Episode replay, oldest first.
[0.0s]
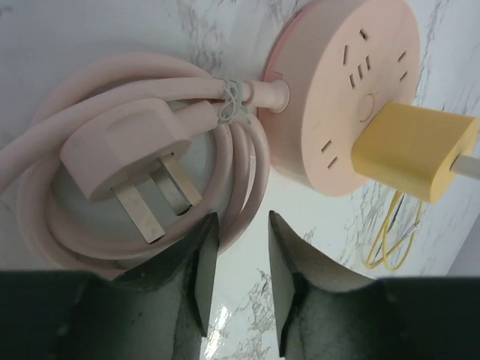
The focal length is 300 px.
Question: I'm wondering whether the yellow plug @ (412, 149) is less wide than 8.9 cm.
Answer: yes

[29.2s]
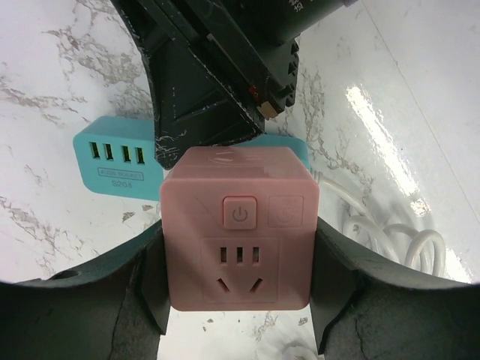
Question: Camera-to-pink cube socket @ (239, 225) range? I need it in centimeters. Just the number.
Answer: 10.5

